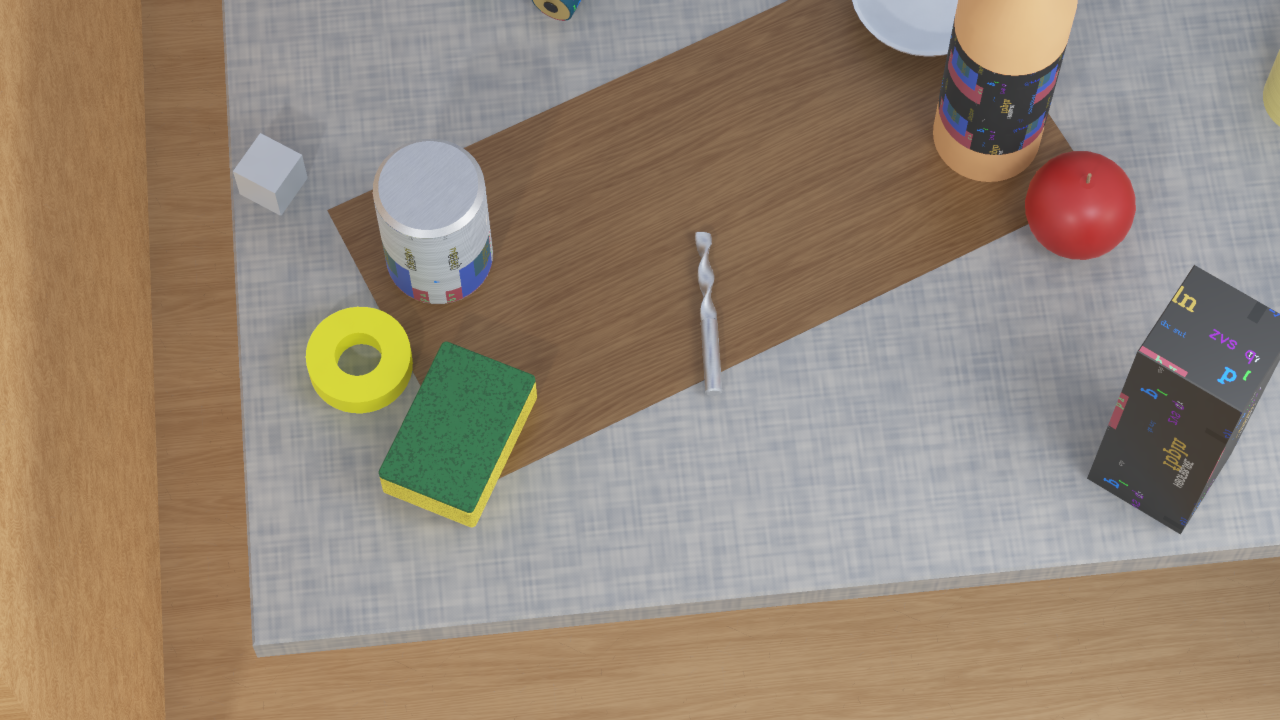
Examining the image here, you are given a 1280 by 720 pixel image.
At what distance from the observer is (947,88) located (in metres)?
1.87

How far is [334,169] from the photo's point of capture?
1.95 meters

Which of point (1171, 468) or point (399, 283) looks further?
point (399, 283)

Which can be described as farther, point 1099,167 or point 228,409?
point 228,409

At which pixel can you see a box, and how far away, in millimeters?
[1188,399], 1669 millimeters

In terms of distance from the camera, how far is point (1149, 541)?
1.83 metres

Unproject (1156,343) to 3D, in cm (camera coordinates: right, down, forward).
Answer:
(31.1, -1.0, 166.0)

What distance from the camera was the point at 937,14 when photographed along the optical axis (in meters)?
1.99

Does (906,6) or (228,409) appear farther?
(228,409)

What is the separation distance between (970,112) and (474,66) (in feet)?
1.20

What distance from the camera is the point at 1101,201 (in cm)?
185.9

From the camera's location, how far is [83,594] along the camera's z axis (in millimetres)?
2124

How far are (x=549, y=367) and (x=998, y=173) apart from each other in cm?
34.4

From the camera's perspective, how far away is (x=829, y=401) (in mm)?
1874

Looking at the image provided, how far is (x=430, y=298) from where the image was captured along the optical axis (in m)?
1.89

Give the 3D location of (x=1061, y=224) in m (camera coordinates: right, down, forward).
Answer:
(0.285, -0.092, 1.864)

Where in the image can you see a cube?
[270, 174]

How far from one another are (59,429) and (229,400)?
21.08 inches

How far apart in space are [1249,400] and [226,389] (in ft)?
4.06
